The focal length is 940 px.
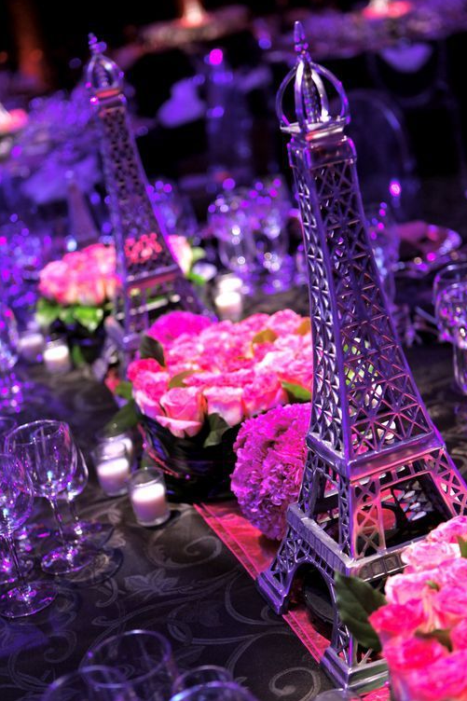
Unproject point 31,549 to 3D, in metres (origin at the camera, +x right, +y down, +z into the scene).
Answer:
(-0.49, 0.49, 2.30)

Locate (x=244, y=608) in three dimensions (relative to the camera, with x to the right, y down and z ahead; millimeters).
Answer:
(22, 513, 1881)

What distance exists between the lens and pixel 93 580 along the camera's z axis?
6.91ft

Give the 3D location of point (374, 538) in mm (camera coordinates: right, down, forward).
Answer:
(251, 335, 1684)

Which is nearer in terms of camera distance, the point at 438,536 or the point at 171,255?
the point at 438,536

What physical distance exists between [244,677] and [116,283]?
6.30 feet

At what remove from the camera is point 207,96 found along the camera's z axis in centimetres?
786

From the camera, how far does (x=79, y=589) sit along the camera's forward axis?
82.2 inches

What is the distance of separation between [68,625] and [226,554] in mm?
374

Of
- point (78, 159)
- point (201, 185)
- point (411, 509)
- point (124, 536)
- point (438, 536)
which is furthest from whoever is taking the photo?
point (201, 185)

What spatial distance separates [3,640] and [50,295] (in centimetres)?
171

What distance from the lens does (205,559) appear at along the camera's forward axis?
2.10 m

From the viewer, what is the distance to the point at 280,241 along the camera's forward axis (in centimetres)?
357

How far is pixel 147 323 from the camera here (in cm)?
309

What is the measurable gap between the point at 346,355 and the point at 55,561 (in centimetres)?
99

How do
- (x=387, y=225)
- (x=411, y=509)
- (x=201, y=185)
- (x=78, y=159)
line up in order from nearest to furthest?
(x=411, y=509)
(x=387, y=225)
(x=78, y=159)
(x=201, y=185)

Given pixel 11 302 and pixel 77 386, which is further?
pixel 11 302

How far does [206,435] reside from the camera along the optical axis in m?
2.28

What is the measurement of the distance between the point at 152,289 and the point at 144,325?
0.44 ft

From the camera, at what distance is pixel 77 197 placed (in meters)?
4.15

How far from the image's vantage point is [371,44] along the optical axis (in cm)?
726

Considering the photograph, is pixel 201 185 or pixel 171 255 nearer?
pixel 171 255

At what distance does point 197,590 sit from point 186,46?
8015 mm
